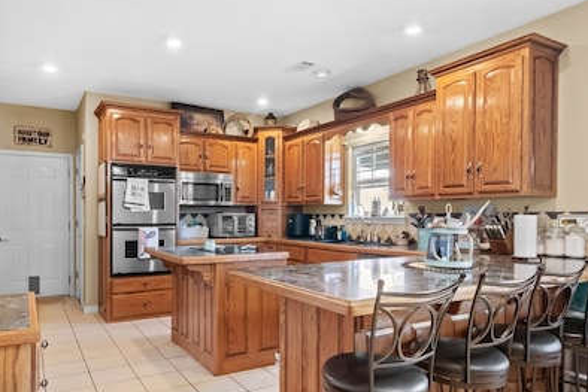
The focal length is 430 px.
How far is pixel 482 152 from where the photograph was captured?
3648 millimetres

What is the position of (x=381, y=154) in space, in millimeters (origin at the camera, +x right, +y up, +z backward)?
(1025, 474, -5293)

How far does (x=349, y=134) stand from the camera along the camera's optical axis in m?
5.53

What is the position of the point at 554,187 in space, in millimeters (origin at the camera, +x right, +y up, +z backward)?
(2011, 48, -3523)

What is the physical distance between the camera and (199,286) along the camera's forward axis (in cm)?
352

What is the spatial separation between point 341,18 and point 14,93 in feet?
13.8

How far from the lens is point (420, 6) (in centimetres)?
344

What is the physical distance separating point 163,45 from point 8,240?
3.75 meters

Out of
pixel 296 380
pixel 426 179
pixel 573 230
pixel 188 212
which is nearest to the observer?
pixel 296 380

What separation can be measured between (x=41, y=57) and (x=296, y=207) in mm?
3722

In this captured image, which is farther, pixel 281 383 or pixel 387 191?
pixel 387 191

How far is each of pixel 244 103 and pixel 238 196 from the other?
4.23ft

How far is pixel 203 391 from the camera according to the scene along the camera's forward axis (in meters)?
2.90

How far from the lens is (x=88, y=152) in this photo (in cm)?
536

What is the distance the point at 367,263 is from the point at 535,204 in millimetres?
1760

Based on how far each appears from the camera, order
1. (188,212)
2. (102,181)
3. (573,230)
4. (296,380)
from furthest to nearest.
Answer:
(188,212) → (102,181) → (573,230) → (296,380)

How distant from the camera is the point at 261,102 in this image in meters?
6.04

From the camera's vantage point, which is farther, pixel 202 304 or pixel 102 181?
pixel 102 181

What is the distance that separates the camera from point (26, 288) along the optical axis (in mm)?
5749

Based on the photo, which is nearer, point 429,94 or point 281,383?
point 281,383

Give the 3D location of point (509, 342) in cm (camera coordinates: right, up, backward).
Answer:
(103, -71, -209)

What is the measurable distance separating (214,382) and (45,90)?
4.21 meters

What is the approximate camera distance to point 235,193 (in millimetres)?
6095
